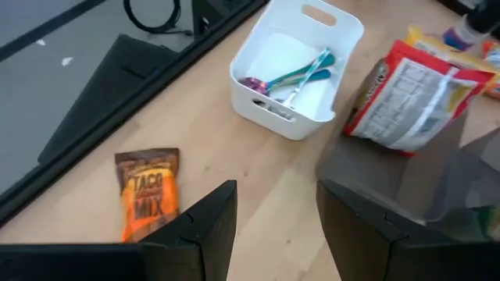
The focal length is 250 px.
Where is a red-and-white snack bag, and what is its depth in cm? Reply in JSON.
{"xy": [414, 94], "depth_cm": 29.6}
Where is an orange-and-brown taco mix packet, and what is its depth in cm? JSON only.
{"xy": [148, 191], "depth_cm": 28.7}
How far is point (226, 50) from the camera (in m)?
0.403
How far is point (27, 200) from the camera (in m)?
0.280
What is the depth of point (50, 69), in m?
1.247
